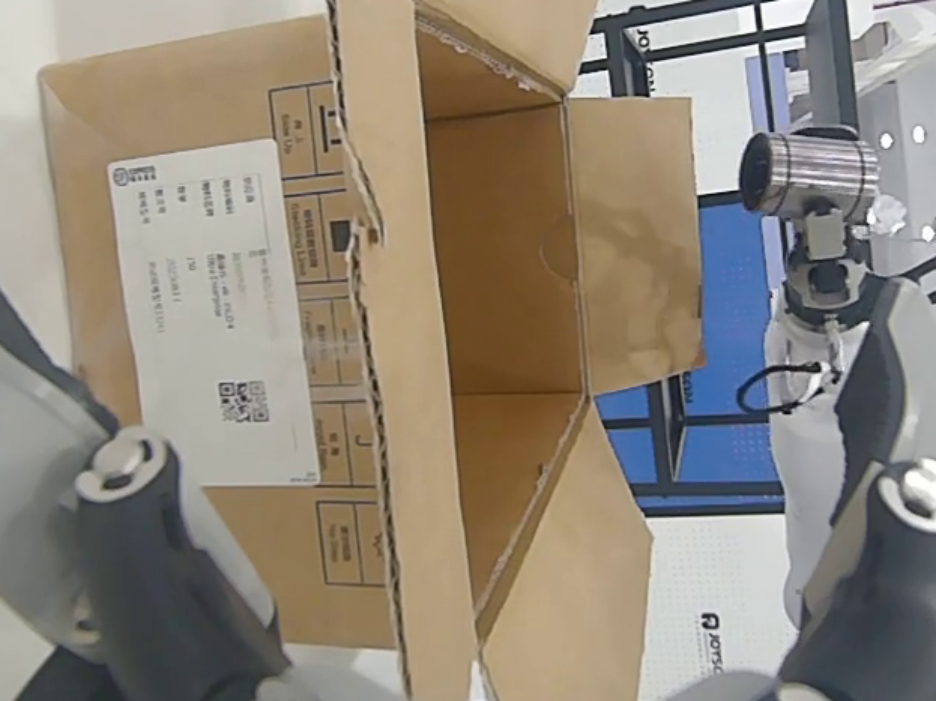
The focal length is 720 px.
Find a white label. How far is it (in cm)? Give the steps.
Location: (196, 221)
Edges: (190, 150), (235, 483)
Apparent size = √((235 - 190)² + (483 - 150)²) = 336 px
Actual size ≈ 12.7 cm
Depth = focal length × actual size / apparent size = 720 × 12.7 / 336 = 27.2 cm
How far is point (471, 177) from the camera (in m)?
0.48
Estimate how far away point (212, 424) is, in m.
0.27
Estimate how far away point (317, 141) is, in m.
0.25
